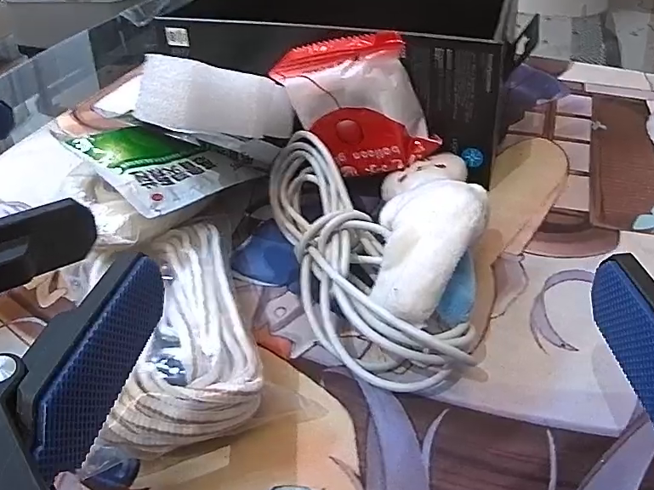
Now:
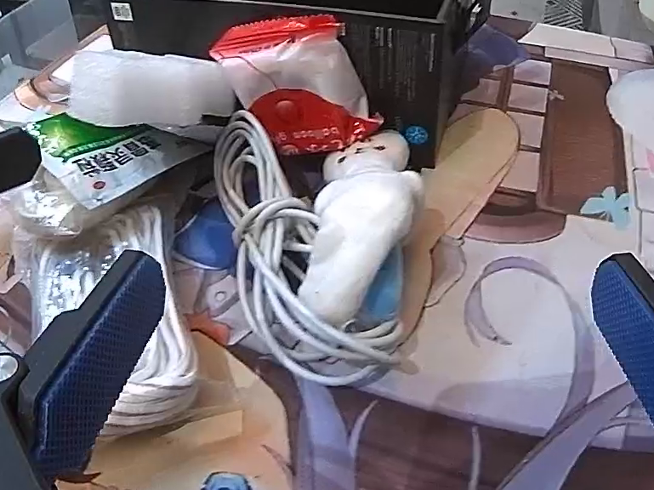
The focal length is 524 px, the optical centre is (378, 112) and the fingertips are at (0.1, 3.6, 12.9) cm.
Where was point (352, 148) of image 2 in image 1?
[412, 167]
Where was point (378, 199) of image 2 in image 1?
[451, 201]
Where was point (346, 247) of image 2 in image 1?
[421, 246]
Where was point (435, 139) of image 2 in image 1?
[490, 162]
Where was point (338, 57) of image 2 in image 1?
[401, 76]
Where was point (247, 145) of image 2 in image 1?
[306, 164]
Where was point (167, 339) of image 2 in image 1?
[231, 346]
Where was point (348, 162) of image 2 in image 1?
[409, 180]
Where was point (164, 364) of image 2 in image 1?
[228, 370]
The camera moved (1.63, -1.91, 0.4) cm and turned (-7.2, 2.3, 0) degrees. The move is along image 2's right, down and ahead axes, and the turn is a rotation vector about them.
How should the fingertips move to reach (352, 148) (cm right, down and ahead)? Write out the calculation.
Same point in image 1: (412, 167)
Lens distortion: small
Without the rotation = (412, 167) rotated by (7.2, -2.3, 0) degrees = (391, 101)
Shift in y = 101 - 148 = -47 px
Pixels from centre = 101 - 112 = -11 px
Depth = (focal length * move down - pixels from centre * move ahead) / shift = (524 * (-1.91) - (-11) * 0.4) / (-47) = (-1000.84 - (-4.4)) / (-47) = -996.44 / (-47) = 21.2 cm
Right of the camera = (x - centre x) * depth / focal length = (352 - 378) * 21.2 / 524 = -1.1 cm
Down from the camera = (y - centre y) * depth / focal length = (148 - 112) * 21.2 / 524 = 1.5 cm
From the fingertips = (right, down, depth) - fingertips = (-1.1, 1.5, 21.2) - (0.1, 3.6, 12.9) = (-1.2, -2.1, 8.3) cm
Between the fingers? no
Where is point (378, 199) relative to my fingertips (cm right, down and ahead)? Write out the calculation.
Same point in image 1: (451, 201)
Lens distortion: small
Without the rotation = (451, 201) rotated by (7.2, -2.3, 0) degrees = (429, 134)
Shift in y = 134 - 199 = -65 px
Pixels from centre = 134 - 112 = 22 px
Depth = (focal length * move down - pixels from centre * move ahead) / shift = (524 * (-1.91) - 22 * 0.4) / (-65) = (-1000.84 - 8.8) / (-65) = -1009.64 / (-65) = 15.5 cm
Right of the camera = (x - centre x) * depth / focal length = (378 - 378) * 15.5 / 524 = 0.0 cm
Down from the camera = (y - centre y) * depth / focal length = (199 - 112) * 15.5 / 524 = 2.6 cm
From the fingertips = (right, down, depth) - fingertips = (0.0, 2.6, 15.5) - (0.1, 3.6, 12.9) = (-0.1, -1.0, 2.6) cm
Between the fingers? no
